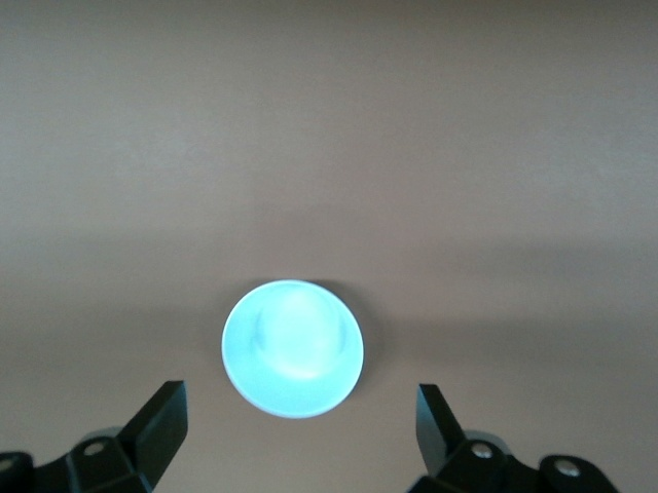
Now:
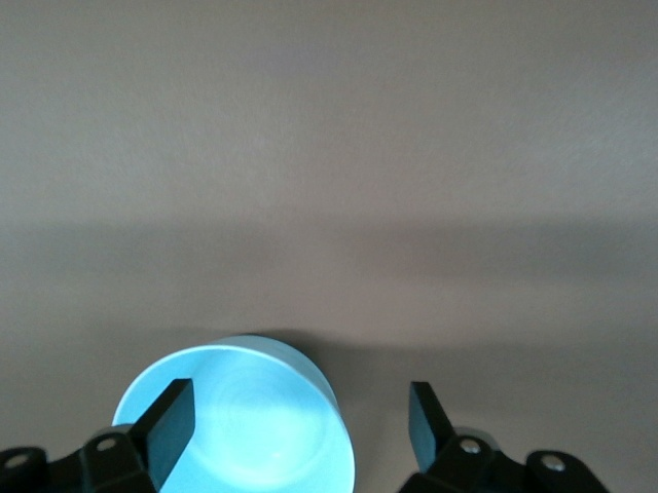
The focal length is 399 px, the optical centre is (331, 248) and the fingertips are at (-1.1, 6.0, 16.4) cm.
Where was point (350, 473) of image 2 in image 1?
[359, 367]
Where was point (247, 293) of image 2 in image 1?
[300, 257]
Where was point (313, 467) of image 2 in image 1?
[337, 364]
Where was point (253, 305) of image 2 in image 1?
[304, 264]
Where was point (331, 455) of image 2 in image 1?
[350, 353]
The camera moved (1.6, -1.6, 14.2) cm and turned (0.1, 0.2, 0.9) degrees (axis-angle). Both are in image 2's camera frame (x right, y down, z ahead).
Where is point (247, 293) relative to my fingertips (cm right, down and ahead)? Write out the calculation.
Match in image 1: (300, 257)
Lens distortion: small
Without the rotation = (300, 257) rotated by (-0.1, -0.2, -0.9) degrees = (299, 258)
Parallax in x = 299 − 247 = 52 px
Pixels from centre = 299 − 331 = -32 px
Depth = (focal length × move right − pixels from centre × move ahead) ÷ parallax = (399 × 1.6 − (-32) × 14.2) ÷ 52 = (638.4 − (-454.4)) ÷ 52 = 1092.8 ÷ 52 = 21.0 cm
Right of the camera = (x − centre x) × depth ÷ focal length = (247 − 331) × 21.0 ÷ 399 = -4.4 cm
Down from the camera = (y − centre y) × depth ÷ focal length = (293 − 248) × 21.0 ÷ 399 = 2.4 cm
Offset = (right, down, depth) − fingertips = (-4.4, 2.4, 21.0) − (-1.1, 6.0, 16.4) = (-3.3, -3.6, 4.6) cm
Would the fingertips close on that exact spot? no
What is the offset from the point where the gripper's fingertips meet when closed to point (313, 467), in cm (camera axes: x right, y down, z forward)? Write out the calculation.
Match in image 1: (337, 364)
Lens distortion: small
Without the rotation = (337, 364) rotated by (-0.1, -0.2, -0.9) degrees = (337, 365)
Parallax in y = 365 − 467 = -102 px
Pixels from centre = 365 − 248 = 117 px
Depth = (focal length × move down − pixels from centre × move ahead) ÷ parallax = (399 × (-1.6) − 117 × 14.2) ÷ (-102) = (-638.4 − 1661.4) ÷ (-102) = -2299.8 ÷ (-102) = 22.5 cm
Right of the camera ≈ -1.1 cm
Down from the camera ≈ 12.5 cm
Offset = (right, down, depth) − fingertips = (-1.1, 12.5, 22.5) − (-1.1, 6.0, 16.4) = (0.0, 6.5, 6.1) cm
Would the fingertips close on that exact spot? no
